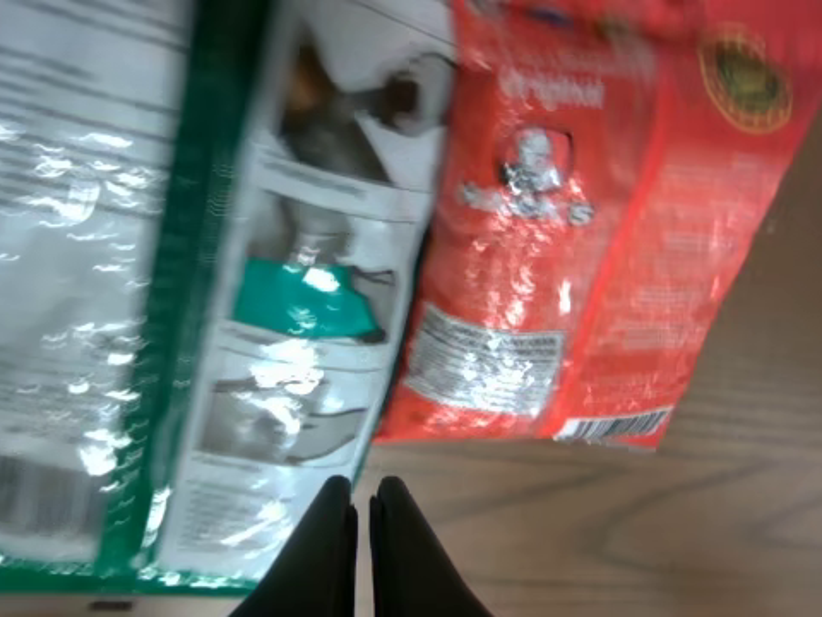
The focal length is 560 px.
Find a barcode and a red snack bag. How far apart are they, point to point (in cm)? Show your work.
Barcode: pixel (641, 425), depth ≈ 19.2 cm
Red snack bag: pixel (625, 136), depth ≈ 13.2 cm
Difference in the image plane ≈ 8.9 cm
Depth difference = 19.2 - 13.2 = 6.0 cm
Straight-line distance = sqrt(difference in the image plane^2 + depth difference^2) = sqrt(8.9^2 + 6.0^2) = 10.7 cm
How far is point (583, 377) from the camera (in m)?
0.17
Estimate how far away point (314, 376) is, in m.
0.17
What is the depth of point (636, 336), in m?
0.17
